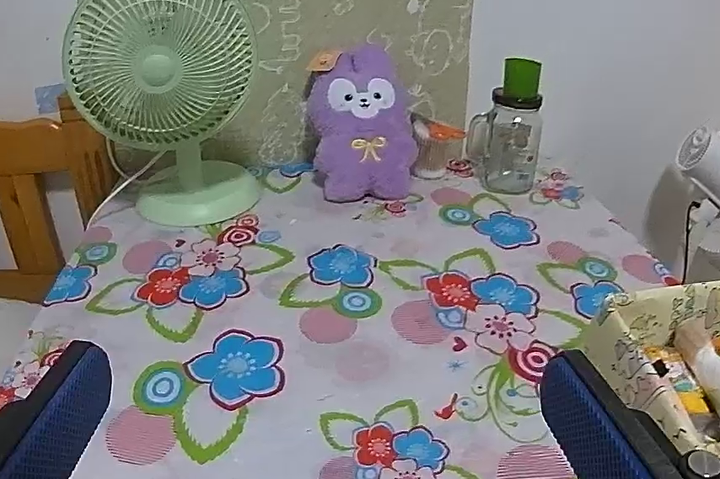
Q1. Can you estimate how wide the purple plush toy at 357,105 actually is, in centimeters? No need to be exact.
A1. 13

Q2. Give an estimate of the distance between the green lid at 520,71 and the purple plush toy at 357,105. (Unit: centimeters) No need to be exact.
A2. 23

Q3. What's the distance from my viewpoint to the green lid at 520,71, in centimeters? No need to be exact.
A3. 64

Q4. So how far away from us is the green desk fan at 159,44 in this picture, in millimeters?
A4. 497

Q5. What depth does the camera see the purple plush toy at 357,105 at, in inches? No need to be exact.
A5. 27

